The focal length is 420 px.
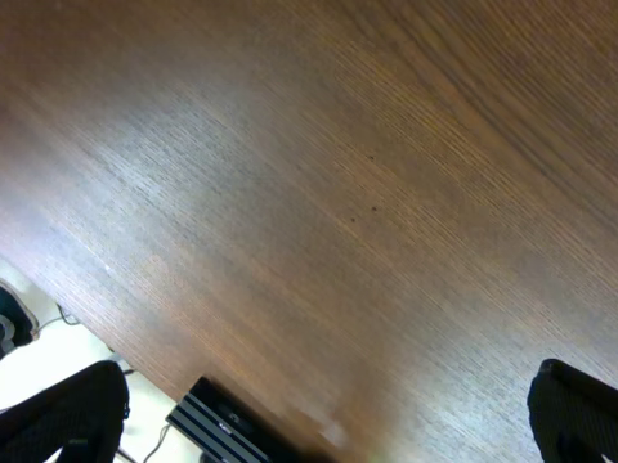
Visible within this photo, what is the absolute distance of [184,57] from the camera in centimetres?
27.8

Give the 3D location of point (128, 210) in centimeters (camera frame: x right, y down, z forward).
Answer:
(-14.6, -1.7, 34.8)

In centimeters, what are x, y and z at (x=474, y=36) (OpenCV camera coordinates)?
(8.6, -10.2, 21.2)

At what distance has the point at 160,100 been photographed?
11.68 inches

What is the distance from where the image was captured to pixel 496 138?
0.742 feet

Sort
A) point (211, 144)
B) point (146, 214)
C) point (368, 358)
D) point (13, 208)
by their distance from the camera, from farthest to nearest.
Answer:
point (13, 208) > point (146, 214) > point (368, 358) > point (211, 144)

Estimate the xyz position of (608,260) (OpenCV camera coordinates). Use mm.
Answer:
(172, 17, 228)

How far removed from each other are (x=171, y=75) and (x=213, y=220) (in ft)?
0.342

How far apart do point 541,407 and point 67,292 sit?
437mm

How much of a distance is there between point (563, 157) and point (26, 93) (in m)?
0.384

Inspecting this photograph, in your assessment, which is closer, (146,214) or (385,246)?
(385,246)

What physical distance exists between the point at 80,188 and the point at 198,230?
0.114 m

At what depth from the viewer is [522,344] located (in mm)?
267

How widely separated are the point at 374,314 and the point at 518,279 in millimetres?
101

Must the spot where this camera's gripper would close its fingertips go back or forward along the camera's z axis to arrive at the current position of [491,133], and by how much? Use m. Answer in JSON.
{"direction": "forward", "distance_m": 0.131}

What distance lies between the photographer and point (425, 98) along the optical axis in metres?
0.232

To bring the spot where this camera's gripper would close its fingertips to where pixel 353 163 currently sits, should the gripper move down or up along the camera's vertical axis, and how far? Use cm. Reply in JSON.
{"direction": "up", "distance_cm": 7.7}

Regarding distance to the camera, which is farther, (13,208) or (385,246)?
(13,208)

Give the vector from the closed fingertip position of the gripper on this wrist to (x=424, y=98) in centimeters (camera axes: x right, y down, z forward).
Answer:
(6.0, -11.0, 13.8)

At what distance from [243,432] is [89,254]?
0.214 metres

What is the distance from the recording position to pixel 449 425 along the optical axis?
1.029 ft

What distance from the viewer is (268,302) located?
13.05 inches

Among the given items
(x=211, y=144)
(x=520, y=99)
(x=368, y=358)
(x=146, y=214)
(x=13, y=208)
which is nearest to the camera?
(x=520, y=99)

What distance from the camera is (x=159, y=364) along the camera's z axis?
1.351 feet

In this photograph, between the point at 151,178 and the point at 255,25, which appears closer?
the point at 255,25

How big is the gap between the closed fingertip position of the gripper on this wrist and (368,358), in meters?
0.234

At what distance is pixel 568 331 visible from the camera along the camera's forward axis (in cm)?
25.2
